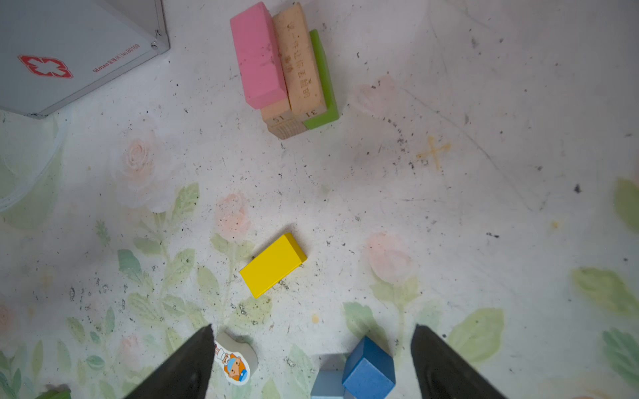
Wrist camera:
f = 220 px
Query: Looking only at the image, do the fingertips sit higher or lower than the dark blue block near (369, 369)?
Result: Higher.
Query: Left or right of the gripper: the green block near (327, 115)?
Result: Right.
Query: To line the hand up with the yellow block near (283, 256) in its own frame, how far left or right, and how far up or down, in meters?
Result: 0.026 m left, 0.039 m down.
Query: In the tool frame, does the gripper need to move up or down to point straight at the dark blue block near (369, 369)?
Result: Down.
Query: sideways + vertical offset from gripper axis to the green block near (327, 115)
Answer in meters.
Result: 0.014 m right, 0.070 m up.
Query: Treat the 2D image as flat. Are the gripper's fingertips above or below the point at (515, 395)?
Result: Above.
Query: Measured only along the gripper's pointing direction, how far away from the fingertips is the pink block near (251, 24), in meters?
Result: 0.140 m.
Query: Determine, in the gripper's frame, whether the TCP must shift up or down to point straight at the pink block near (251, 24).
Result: Up.
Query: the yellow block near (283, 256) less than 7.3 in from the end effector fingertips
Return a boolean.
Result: True
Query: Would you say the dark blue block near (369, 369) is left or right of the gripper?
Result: Right.
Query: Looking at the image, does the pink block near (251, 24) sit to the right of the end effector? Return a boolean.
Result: False
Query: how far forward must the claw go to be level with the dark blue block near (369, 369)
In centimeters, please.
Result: 4.0 cm.
